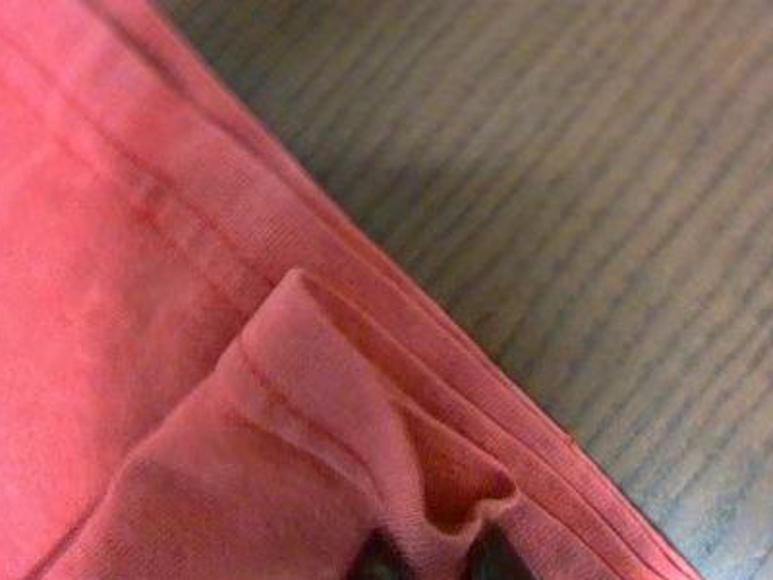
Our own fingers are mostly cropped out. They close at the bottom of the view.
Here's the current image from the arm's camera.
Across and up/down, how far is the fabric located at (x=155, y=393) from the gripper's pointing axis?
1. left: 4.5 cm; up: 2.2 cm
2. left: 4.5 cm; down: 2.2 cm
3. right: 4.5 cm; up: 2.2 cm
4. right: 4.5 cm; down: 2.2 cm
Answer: 1
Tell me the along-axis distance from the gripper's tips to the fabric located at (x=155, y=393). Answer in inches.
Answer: 0.7 in
